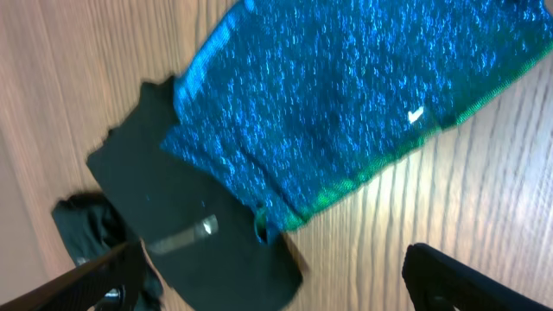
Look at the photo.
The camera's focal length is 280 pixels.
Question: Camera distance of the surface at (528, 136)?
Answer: About 18.2 centimetres.

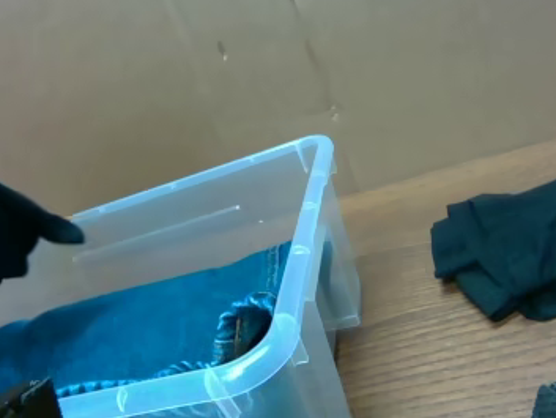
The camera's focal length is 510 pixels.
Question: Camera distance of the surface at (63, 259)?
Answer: About 52.2 centimetres.

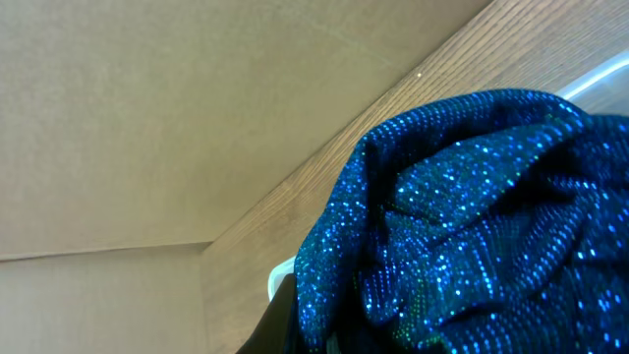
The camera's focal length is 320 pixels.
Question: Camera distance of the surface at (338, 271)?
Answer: About 8.1 centimetres.

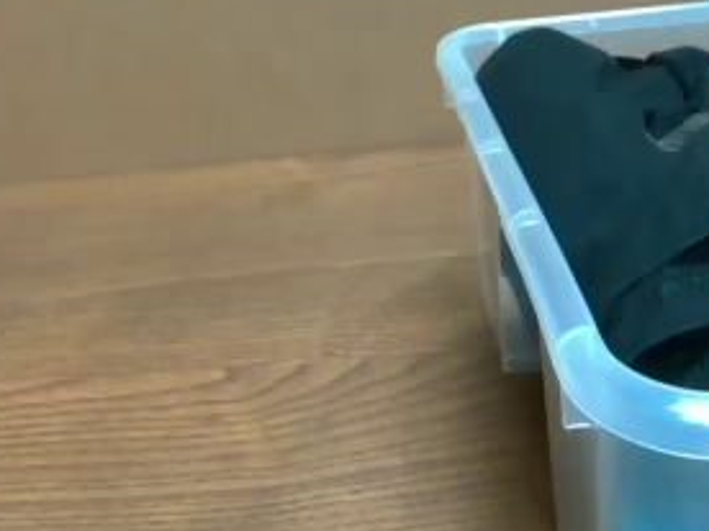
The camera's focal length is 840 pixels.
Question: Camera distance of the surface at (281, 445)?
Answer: About 36.0 centimetres.

